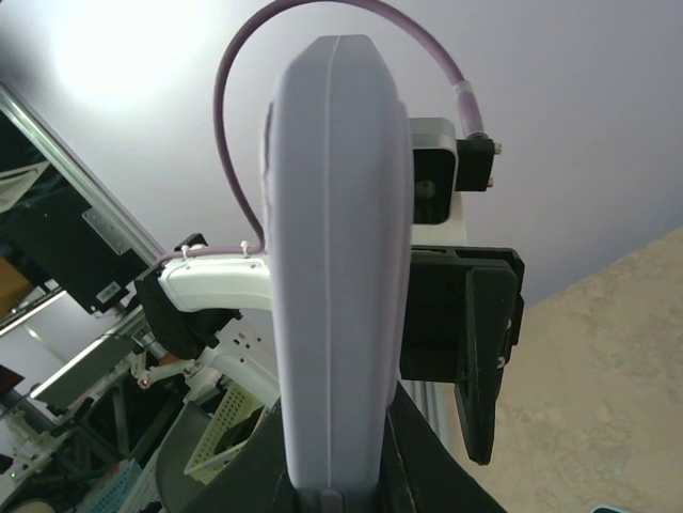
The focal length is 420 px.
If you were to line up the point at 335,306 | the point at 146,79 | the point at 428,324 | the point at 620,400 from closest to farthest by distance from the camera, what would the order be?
the point at 335,306 → the point at 428,324 → the point at 620,400 → the point at 146,79

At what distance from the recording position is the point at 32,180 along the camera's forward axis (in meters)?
3.328

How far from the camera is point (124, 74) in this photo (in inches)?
28.23

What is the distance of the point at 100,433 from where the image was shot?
2801 millimetres

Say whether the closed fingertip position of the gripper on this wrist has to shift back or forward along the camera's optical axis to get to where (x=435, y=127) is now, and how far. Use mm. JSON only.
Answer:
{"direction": "forward", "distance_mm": 82}

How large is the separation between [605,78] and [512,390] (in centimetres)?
47.8

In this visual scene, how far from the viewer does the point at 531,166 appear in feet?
2.212

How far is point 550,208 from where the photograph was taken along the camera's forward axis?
0.697 m

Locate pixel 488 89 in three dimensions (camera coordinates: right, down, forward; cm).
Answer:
(22.5, -25.3, 63.9)

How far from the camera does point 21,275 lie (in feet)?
12.141

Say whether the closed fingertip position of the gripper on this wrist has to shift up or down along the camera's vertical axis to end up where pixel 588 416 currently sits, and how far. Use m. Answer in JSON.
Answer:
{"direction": "down", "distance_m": 0.157}

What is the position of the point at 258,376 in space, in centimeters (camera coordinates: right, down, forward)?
(-9.9, 14.7, 50.0)

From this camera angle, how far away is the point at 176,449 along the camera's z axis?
99.6 centimetres

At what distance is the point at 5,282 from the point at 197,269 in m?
4.212

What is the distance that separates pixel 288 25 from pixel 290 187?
695 millimetres

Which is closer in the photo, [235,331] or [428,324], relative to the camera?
[428,324]

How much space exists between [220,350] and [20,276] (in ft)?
13.800

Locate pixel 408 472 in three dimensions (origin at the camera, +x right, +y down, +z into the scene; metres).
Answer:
(0.010, 0.032, 0.060)

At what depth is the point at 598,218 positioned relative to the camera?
2.267ft

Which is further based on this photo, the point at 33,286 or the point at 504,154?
the point at 33,286

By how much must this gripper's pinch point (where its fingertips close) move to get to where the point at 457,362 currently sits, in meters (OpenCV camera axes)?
(0.057, 0.021, 0.113)

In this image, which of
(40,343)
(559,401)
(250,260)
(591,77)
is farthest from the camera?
(40,343)

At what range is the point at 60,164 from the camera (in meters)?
0.791

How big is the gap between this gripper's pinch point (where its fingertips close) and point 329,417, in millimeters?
37

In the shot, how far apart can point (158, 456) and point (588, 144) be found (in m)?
1.090

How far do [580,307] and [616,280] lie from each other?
6.8cm

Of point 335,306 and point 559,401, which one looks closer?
point 335,306
